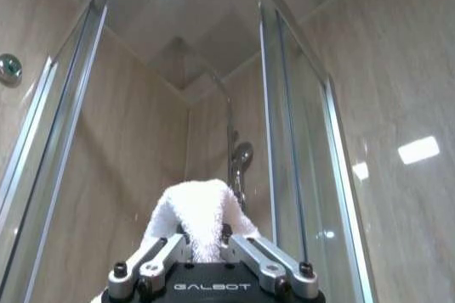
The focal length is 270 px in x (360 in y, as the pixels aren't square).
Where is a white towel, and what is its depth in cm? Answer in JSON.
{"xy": [196, 204], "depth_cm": 20.6}
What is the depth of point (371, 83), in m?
0.95
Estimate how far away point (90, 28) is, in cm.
93.6
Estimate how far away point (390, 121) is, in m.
0.87
